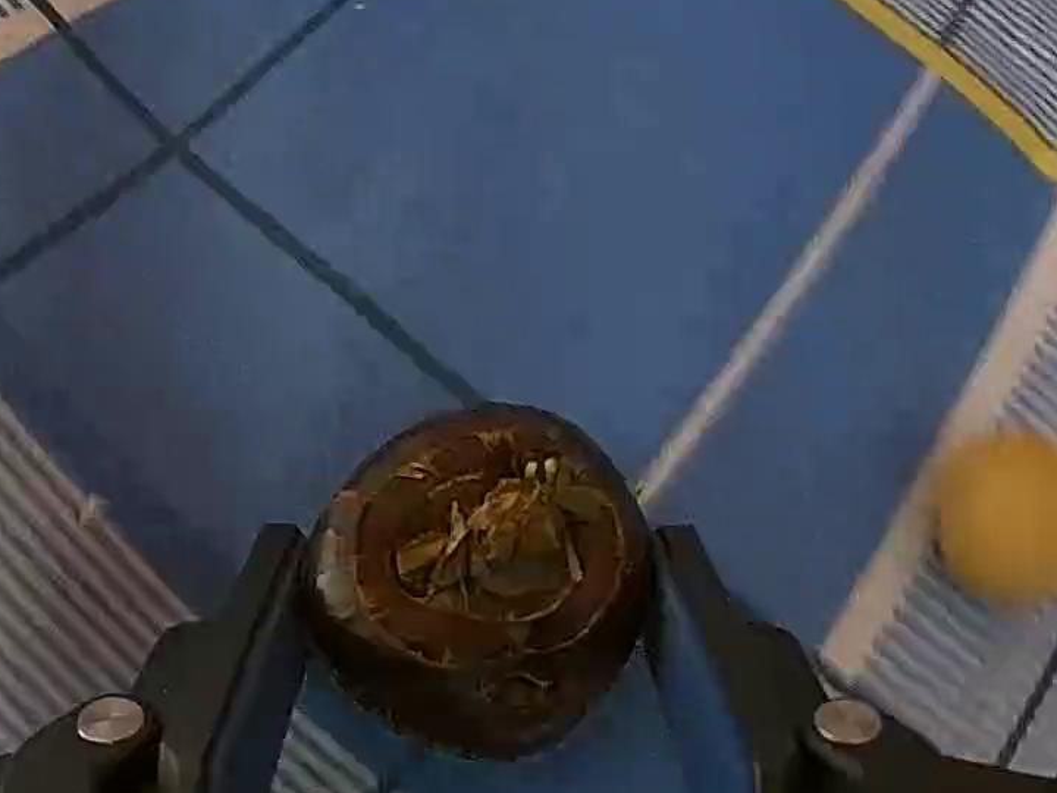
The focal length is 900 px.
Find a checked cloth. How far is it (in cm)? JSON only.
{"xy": [642, 106], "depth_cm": 15.1}
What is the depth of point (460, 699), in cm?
9.6
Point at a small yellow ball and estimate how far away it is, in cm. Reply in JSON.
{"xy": [1010, 508], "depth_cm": 11.3}
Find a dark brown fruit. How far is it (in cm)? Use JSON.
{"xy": [479, 589], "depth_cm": 9.9}
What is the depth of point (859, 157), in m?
0.149
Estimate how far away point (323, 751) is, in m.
0.114
